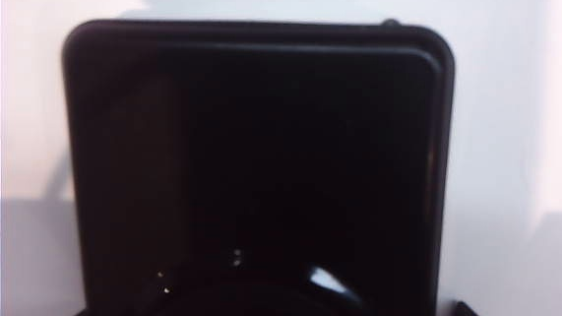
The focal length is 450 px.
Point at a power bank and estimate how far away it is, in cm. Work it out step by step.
Location: (255, 194)
Opposite edges: (76, 195), (444, 199)
Apparent span = sqrt((444 - 76)^2 + (199 - 195)^2) = 368 px
True span ≈ 7.0 cm
Depth = focal length * true span / apparent span = 450 * 7.0 / 368 = 8.6 cm
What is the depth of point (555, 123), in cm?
8.8
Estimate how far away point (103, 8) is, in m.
0.087
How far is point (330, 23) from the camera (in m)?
0.084
